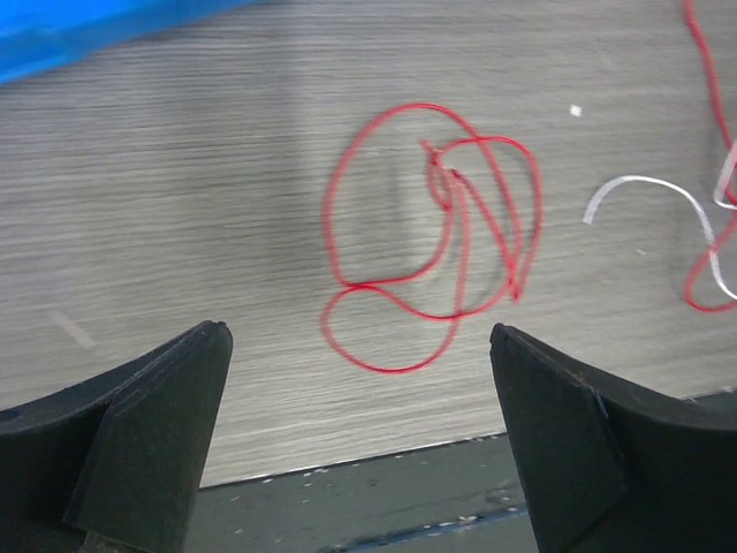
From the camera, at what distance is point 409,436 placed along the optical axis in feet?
0.88

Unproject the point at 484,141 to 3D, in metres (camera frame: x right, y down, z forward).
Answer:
(0.060, -0.072, 0.235)

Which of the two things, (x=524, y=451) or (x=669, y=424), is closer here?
(x=669, y=424)

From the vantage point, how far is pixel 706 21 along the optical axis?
24.4 centimetres

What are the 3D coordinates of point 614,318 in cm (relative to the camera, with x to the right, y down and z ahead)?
(15.2, 2.5, 27.9)

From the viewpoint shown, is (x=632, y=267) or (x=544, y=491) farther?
(x=632, y=267)

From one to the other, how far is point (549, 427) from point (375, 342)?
15.1cm

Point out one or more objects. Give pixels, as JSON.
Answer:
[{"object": "lone red cable", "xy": [443, 184]}]

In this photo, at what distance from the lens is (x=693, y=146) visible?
0.26m

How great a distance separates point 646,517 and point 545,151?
210 millimetres

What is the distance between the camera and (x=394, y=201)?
23.3 cm

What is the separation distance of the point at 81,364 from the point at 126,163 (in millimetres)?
101

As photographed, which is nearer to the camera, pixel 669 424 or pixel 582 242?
pixel 669 424

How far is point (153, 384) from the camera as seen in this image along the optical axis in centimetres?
9.6

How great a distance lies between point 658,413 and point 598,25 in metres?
0.23

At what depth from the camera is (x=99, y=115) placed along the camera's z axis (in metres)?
0.20

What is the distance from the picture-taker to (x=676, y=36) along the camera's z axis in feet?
0.80

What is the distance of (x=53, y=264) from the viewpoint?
0.679ft
